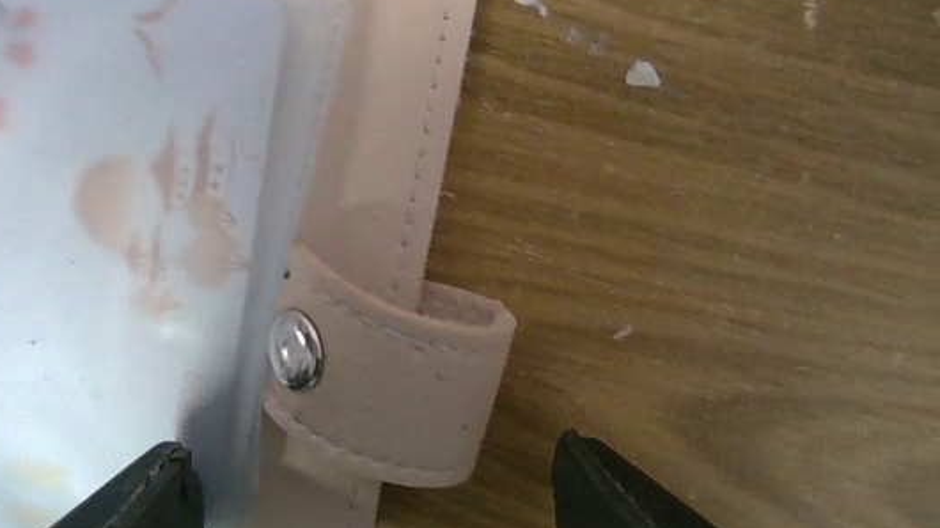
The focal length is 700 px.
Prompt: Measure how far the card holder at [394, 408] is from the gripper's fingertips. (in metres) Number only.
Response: 0.018

